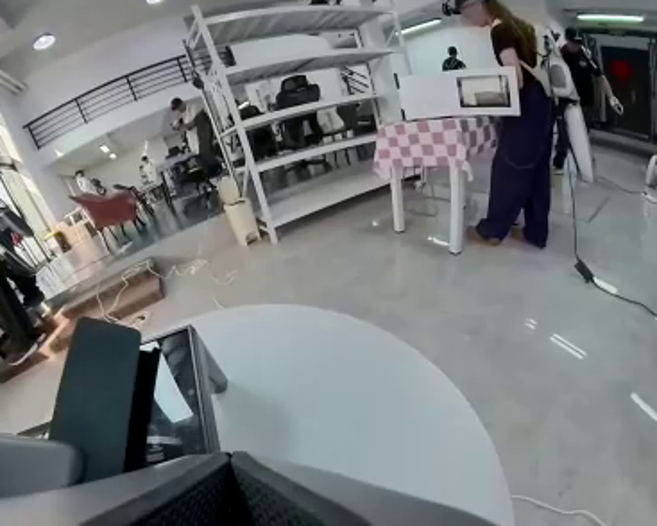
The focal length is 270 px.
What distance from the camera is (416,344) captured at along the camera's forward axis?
1.160m

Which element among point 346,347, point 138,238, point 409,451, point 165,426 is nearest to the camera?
point 165,426

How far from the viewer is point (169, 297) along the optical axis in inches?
70.24

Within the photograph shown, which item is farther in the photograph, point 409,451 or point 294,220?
point 294,220

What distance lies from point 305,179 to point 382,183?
3.150 feet

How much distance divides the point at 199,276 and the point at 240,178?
105.6 centimetres

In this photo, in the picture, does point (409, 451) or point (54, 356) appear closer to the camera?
point (409, 451)

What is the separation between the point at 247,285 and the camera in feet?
5.794

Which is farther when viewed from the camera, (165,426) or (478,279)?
(478,279)

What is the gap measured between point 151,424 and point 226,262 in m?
2.189

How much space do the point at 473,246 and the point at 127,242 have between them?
3385 millimetres

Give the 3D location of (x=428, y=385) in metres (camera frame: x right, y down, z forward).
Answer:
(0.087, 0.095, 0.215)

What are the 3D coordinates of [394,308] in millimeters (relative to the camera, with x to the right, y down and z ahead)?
(331, 216, 1379)

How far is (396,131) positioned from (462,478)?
1.870 metres

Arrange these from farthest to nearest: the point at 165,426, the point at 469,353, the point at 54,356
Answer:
the point at 54,356, the point at 469,353, the point at 165,426

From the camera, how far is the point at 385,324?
1287 millimetres

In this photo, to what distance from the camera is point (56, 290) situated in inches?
74.90

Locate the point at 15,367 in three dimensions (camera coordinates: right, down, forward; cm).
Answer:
(-252.6, 73.7, 112.5)

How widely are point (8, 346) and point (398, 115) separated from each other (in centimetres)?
471.4

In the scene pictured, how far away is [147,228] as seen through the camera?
9.956ft

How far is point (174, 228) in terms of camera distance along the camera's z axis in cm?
259.8

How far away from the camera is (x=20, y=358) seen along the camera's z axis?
1.184 meters

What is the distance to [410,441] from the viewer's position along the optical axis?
0.578 ft
